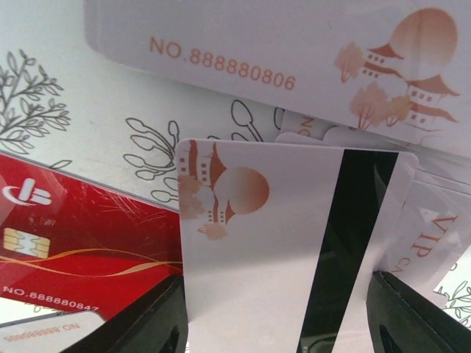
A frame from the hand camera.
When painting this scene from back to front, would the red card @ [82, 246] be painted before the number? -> Yes.
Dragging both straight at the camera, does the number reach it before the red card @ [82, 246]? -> Yes.
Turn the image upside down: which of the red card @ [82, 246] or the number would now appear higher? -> The red card.
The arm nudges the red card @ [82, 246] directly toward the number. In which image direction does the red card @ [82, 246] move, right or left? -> Right.
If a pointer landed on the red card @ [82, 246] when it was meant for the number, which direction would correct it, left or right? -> Right.
